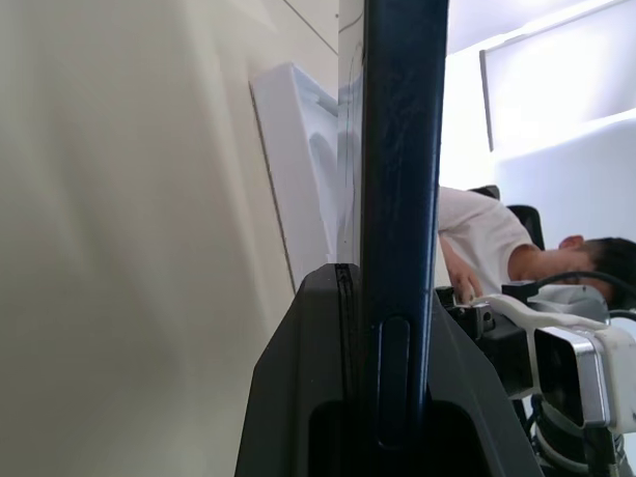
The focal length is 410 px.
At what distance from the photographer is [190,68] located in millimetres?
158

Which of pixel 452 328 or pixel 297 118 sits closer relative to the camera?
pixel 452 328

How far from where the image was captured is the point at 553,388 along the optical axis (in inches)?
8.01

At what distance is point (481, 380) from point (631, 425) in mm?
170

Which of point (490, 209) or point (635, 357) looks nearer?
point (635, 357)

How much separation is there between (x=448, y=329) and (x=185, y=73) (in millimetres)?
136

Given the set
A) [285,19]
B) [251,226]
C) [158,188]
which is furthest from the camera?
[285,19]

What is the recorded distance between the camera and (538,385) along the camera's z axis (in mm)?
217

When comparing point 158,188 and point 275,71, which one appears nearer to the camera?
point 158,188

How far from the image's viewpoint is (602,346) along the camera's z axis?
0.18m

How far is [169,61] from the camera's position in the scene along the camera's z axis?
0.15 metres

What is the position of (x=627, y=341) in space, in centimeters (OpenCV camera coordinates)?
(13.8, 4.6, 18.0)

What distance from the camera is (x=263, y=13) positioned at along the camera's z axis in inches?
9.26

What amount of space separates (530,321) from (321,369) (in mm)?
196

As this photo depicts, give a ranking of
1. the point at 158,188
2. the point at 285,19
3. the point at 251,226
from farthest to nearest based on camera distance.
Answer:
the point at 285,19, the point at 251,226, the point at 158,188

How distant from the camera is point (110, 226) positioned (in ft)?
0.36

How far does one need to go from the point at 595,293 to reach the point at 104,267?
308 mm

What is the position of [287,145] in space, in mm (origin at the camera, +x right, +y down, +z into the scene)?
(-15, -47, 207)

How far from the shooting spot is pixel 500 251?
3.087ft

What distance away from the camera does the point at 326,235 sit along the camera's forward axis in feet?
0.71

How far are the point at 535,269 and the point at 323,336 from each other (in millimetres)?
972

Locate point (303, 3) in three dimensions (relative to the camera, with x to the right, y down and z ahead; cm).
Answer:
(-1.1, -17.8, 30.8)
